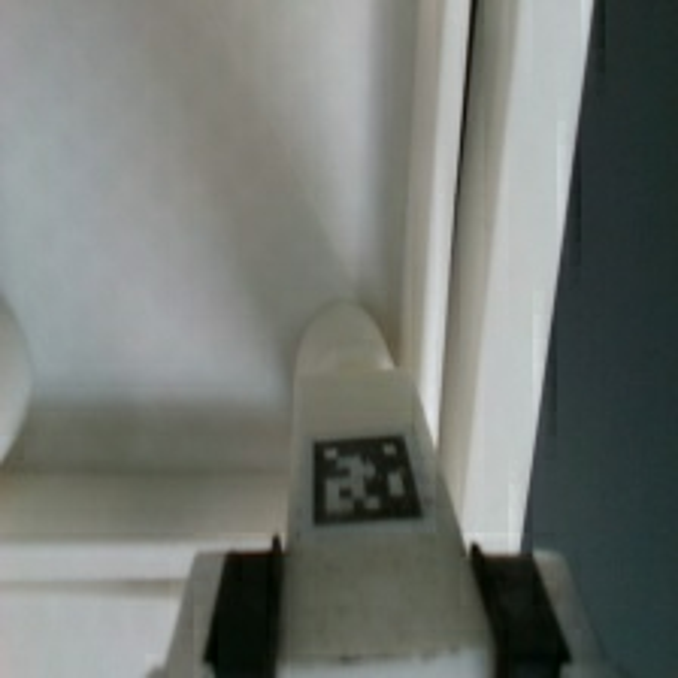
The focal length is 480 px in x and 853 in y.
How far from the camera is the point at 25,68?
0.446 ft

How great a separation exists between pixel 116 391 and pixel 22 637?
46 mm

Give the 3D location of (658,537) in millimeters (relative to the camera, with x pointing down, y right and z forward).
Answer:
(46, 126, 193)

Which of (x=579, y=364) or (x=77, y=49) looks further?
(x=579, y=364)

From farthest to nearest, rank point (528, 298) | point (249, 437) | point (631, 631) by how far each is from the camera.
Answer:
point (631, 631) → point (249, 437) → point (528, 298)

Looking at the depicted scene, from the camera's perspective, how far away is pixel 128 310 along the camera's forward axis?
0.150 m

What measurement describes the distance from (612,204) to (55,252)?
182 millimetres

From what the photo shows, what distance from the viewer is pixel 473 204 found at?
0.449 feet

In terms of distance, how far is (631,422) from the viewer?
182mm

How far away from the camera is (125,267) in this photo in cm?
14.8

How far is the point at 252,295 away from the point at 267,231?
1.3cm

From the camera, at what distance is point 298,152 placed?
14.8cm

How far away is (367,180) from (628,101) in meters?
0.090

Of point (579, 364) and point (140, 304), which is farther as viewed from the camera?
point (579, 364)

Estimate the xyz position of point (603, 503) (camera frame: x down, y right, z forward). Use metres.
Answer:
(0.037, 0.101, 0.186)

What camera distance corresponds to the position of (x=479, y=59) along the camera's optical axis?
0.446 ft

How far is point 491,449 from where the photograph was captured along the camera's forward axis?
14.4cm

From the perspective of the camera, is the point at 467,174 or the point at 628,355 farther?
the point at 628,355

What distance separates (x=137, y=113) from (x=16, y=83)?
33mm

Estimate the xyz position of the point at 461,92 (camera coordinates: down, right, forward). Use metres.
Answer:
(-0.039, 0.034, 0.139)

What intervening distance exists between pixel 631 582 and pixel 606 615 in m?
0.012

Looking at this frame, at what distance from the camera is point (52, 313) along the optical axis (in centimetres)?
14.8

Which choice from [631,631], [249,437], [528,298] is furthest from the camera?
[631,631]
